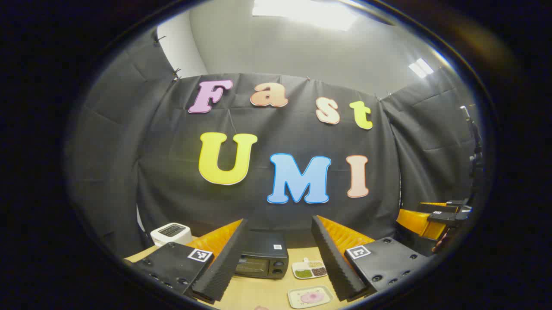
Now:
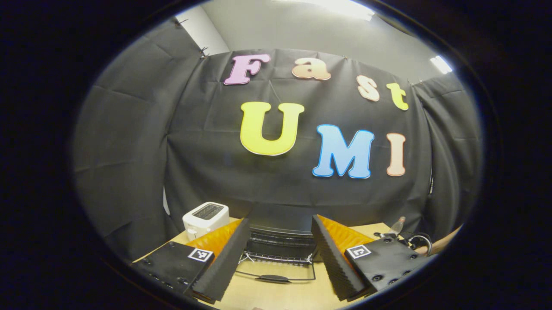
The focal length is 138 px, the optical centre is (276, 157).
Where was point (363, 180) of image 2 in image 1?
[321, 204]
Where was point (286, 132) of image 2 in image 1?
[240, 163]
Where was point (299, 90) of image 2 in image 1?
[255, 118]
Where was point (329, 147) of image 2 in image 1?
[283, 176]
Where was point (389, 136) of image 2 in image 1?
[348, 159]
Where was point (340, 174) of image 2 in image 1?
[296, 200]
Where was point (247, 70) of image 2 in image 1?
[210, 98]
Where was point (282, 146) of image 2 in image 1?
[235, 176]
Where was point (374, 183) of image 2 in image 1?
[334, 206]
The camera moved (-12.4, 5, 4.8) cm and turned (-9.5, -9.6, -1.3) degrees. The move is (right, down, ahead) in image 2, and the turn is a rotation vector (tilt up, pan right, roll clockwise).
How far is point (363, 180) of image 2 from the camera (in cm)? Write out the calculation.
Same point in image 1: (321, 204)
Lens distortion: too large to triangulate
Estimated depth ~ 68.1 cm
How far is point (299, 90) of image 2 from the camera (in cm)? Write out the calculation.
Same point in image 1: (255, 118)
Lens distortion: too large to triangulate
Estimated depth ~ 71.6 cm
